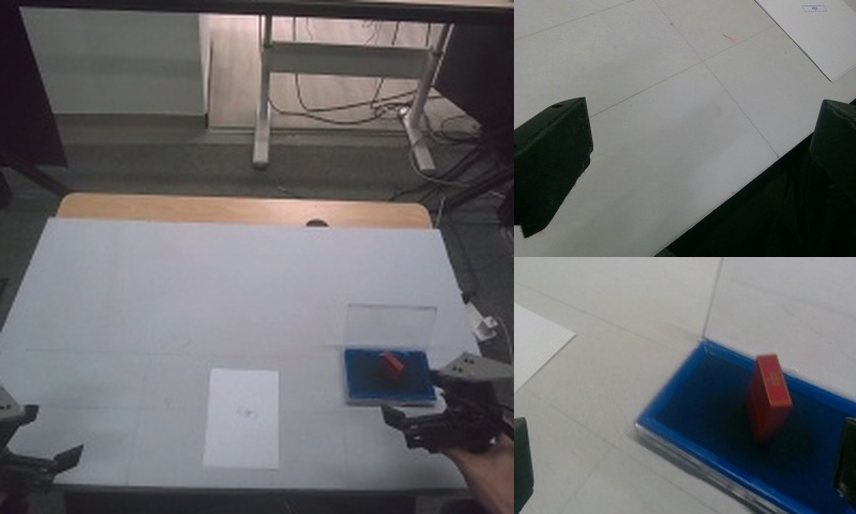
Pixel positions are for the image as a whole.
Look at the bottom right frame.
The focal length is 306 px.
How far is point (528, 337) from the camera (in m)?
0.273
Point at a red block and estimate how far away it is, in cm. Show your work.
Location: (768, 396)
Edge pixels: (759, 355), (775, 432)
Apparent size = √((775 - 759)² + (432 - 355)²) = 79 px
Physical size ≈ 4.2 cm
Depth = focal length · physical size / apparent size = 306 · 4.2 / 79 = 16.3 cm
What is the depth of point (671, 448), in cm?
19.3
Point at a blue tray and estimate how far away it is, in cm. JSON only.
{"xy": [693, 406], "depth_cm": 19.7}
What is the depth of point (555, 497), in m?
0.193
